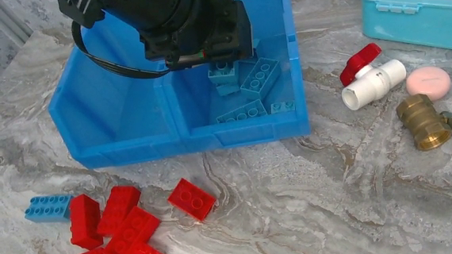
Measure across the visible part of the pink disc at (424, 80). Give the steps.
Physical size: about 4.9 cm
Opposite edges: (408, 76), (449, 88)
Size in the image = sqrt((449 - 408)^2 + (88 - 76)^2) = 43 px
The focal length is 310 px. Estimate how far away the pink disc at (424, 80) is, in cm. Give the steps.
Distance = focal length * physical size / size in the image = 310 * 4.9 / 43 = 35.3 cm
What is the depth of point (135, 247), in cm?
35.1
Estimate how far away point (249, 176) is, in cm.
38.8
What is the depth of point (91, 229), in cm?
37.6
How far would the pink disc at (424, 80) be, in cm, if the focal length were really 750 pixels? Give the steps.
Distance = focal length * physical size / size in the image = 750 * 4.9 / 43 = 85.5 cm
